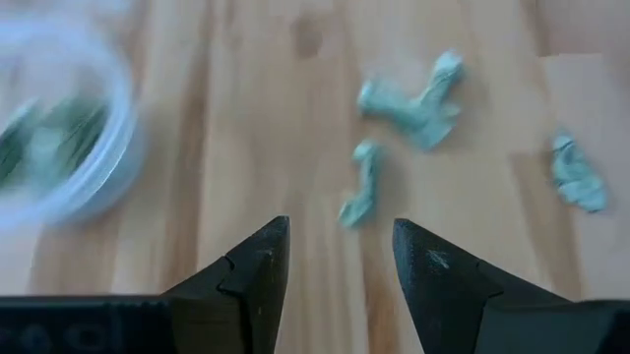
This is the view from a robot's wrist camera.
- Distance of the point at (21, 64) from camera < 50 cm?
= Yep.
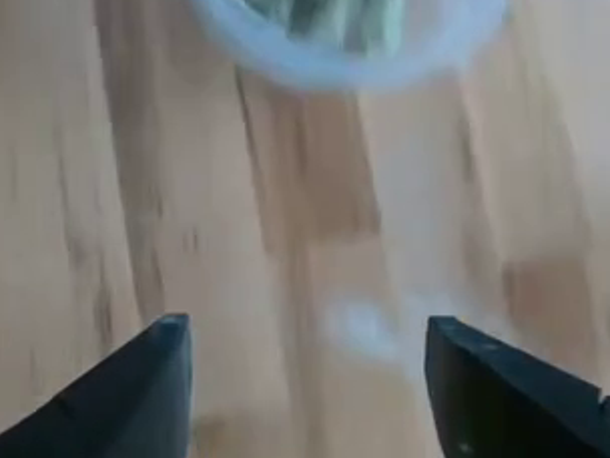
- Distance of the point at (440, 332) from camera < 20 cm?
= Yep.
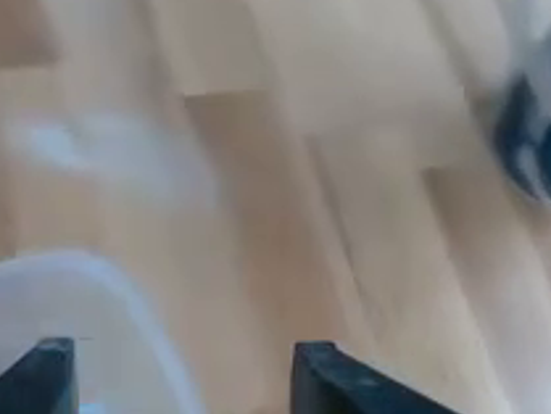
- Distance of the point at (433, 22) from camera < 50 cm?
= Yep.
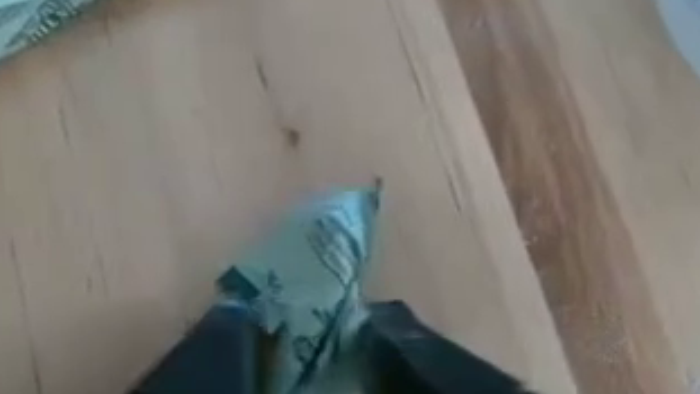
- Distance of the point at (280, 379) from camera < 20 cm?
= Yep.
